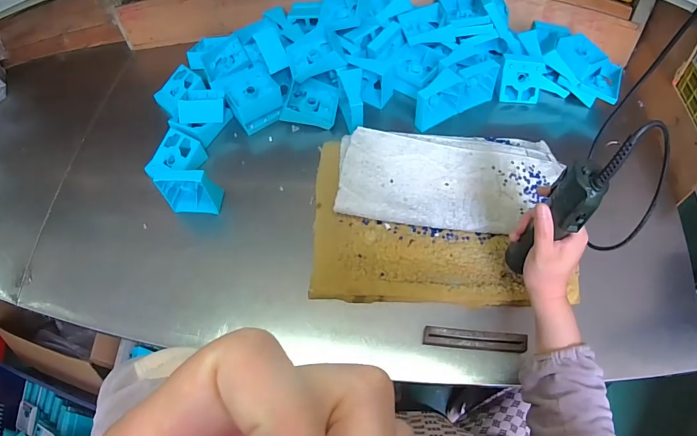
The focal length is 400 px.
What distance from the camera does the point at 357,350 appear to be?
488 millimetres

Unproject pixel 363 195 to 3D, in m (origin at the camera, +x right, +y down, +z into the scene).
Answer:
(0.020, -0.030, 0.558)

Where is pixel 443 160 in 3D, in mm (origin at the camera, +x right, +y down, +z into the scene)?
(142, -86, 586)

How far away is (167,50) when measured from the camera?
84.6cm

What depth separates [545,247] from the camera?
367 mm

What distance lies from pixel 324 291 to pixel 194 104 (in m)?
0.401

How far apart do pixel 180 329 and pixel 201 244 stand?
0.446ft

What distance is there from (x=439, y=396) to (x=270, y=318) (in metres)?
0.852

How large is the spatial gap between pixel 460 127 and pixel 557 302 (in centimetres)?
42.3

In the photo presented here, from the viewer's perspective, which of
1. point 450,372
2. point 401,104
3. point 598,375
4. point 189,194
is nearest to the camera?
point 598,375

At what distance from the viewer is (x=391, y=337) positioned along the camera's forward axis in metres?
0.497

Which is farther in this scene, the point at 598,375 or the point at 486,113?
the point at 486,113

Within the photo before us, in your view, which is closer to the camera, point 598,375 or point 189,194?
point 598,375

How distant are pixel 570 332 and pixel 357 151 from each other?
1.266ft

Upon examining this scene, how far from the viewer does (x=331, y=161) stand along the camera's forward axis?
61.1cm

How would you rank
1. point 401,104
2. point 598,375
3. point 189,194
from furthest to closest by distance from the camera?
1. point 401,104
2. point 189,194
3. point 598,375

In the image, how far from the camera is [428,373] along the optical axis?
467mm

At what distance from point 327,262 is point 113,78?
0.732 m

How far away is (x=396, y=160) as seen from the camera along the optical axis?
0.591m

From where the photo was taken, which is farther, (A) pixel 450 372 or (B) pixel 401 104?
(B) pixel 401 104

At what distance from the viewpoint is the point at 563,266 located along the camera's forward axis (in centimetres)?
37.5

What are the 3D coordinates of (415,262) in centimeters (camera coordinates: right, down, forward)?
(9.0, 5.9, 53.4)

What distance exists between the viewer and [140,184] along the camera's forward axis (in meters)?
0.647
